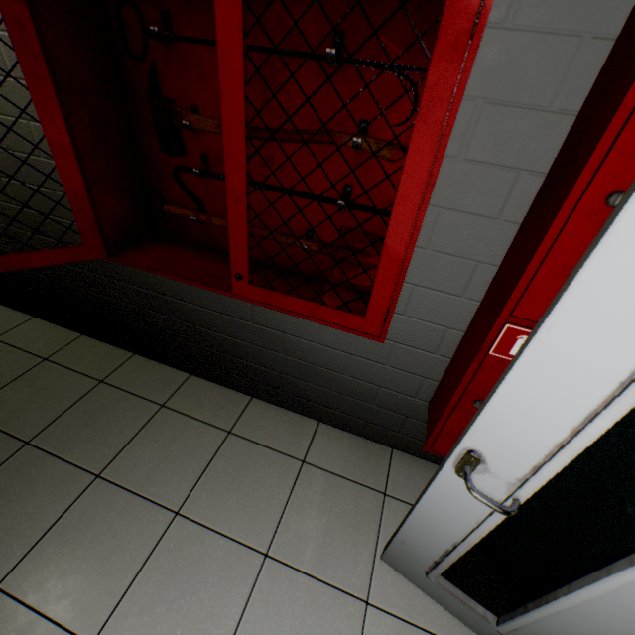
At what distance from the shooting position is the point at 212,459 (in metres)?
1.86

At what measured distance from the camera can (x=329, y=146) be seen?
1.17 metres

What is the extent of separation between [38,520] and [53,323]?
5.31ft

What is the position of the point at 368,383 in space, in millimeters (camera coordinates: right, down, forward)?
(288, 372, 1792)

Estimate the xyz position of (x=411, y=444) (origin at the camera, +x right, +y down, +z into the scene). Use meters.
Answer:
(0.58, 0.78, 1.96)

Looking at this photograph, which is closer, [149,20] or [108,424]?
[149,20]

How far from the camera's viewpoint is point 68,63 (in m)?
1.09

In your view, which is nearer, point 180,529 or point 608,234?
point 608,234

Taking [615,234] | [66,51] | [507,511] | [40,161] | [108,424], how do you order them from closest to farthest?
1. [615,234]
2. [507,511]
3. [66,51]
4. [40,161]
5. [108,424]

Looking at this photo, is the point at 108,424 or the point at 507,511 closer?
the point at 507,511

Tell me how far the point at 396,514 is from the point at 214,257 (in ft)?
5.47

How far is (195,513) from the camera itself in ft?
5.35

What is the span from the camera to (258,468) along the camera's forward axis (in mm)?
1846

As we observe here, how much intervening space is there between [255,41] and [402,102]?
0.54m

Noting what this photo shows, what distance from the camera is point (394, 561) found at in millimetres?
1483

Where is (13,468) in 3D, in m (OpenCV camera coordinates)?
(-1.63, 0.81, 1.70)

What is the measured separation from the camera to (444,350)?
1.51 meters

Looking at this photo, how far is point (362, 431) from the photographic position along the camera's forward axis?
205 cm

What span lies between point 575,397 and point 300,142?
44.2 inches

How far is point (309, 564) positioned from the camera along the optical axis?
1516mm

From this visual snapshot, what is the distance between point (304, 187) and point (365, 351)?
0.86 m

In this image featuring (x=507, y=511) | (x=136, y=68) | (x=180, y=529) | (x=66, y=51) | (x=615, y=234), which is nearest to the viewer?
(x=615, y=234)

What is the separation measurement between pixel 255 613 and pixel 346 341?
4.12ft
